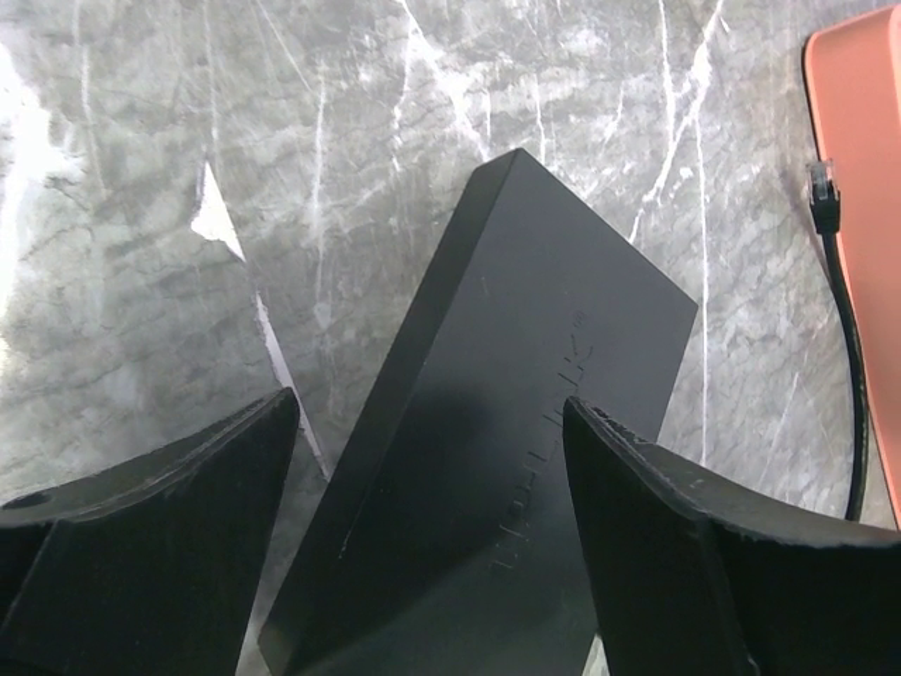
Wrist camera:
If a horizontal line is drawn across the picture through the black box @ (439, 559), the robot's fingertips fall above it.
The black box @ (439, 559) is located 4.1 cm from the end effector's fingertips.
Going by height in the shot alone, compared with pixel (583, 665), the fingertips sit higher.
